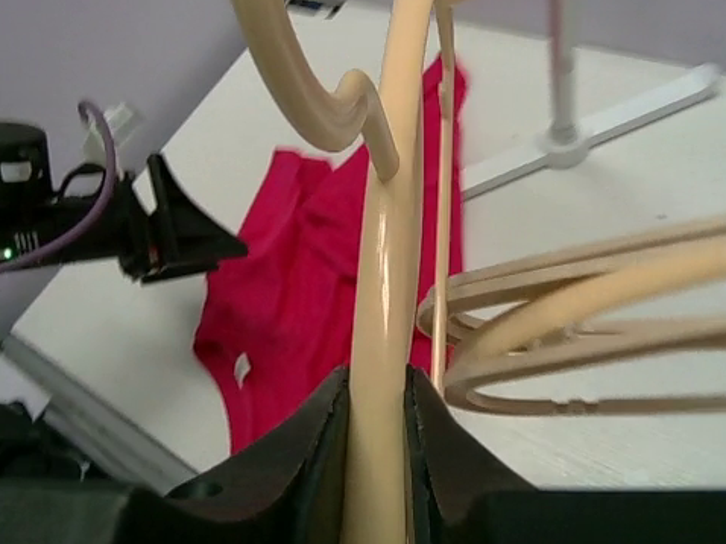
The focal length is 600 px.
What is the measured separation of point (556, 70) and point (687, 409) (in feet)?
1.15

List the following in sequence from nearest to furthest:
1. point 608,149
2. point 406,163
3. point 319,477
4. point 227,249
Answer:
point 319,477, point 406,163, point 227,249, point 608,149

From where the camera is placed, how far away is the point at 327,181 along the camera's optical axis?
0.78 metres

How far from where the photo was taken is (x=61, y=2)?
813 mm

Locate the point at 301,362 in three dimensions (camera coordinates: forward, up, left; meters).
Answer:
(0.667, -0.101, 0.068)

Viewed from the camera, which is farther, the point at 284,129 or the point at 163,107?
the point at 163,107

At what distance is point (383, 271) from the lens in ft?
0.44

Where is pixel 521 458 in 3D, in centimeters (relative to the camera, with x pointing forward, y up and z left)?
(54.1, -17.5, -14.9)

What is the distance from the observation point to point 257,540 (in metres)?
0.05

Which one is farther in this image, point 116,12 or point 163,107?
point 163,107

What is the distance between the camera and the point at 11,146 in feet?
1.56

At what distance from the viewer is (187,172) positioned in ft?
2.97

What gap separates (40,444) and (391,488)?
60.3 centimetres

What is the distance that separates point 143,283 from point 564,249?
44.8 centimetres

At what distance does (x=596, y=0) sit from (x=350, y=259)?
1.420ft

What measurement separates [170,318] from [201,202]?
0.18m

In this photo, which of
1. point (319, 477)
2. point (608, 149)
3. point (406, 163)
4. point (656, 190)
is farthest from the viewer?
point (608, 149)

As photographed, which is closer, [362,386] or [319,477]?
[319,477]

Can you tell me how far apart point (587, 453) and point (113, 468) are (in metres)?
0.52

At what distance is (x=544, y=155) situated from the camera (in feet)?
2.25

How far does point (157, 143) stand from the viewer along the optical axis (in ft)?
3.24

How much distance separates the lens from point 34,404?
2.501 ft

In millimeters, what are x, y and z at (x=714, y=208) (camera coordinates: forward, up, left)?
(604, 67, -370)
